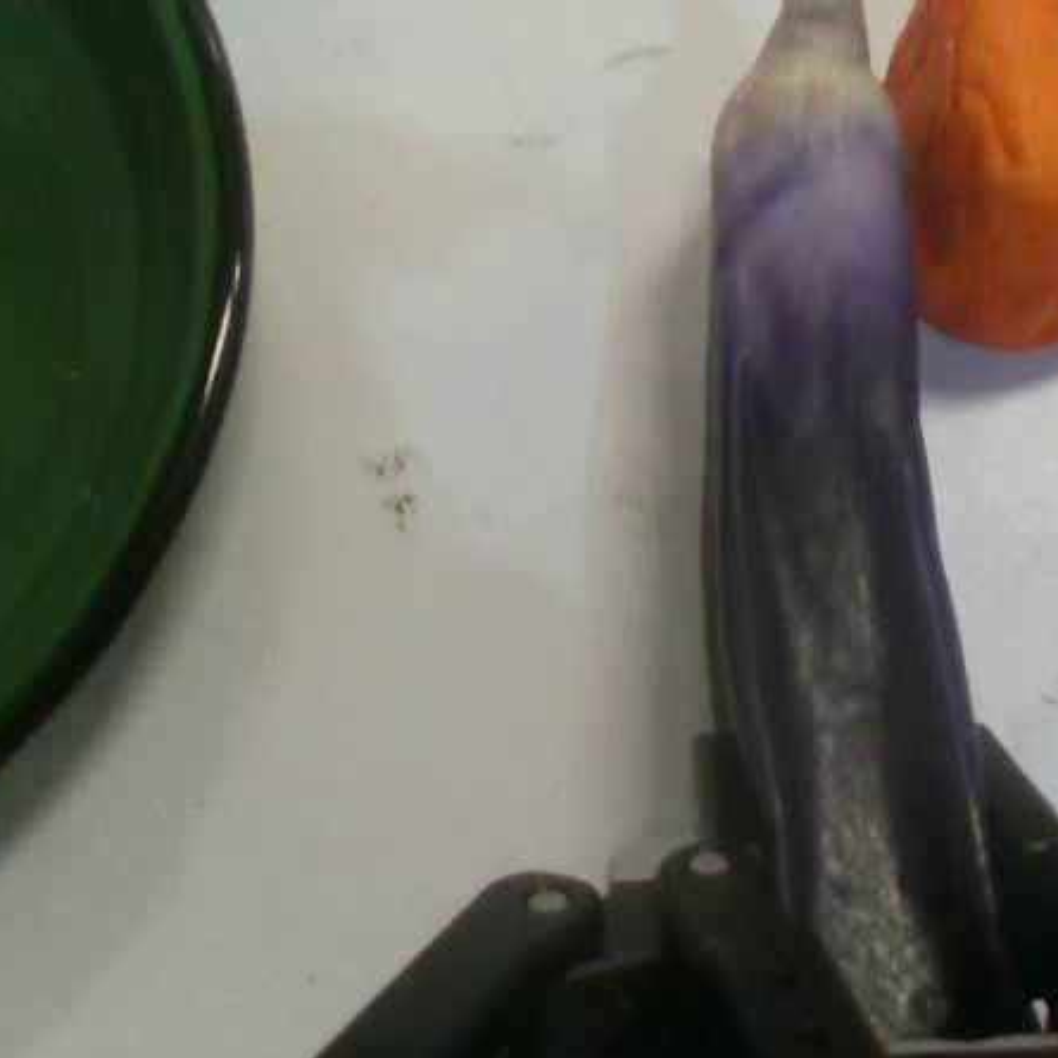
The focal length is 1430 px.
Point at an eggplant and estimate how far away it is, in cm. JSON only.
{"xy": [840, 690], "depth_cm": 17.0}
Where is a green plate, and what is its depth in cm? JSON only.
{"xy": [39, 200], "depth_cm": 25.3}
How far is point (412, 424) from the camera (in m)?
0.247
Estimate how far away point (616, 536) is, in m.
0.241
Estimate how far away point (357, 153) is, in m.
0.260
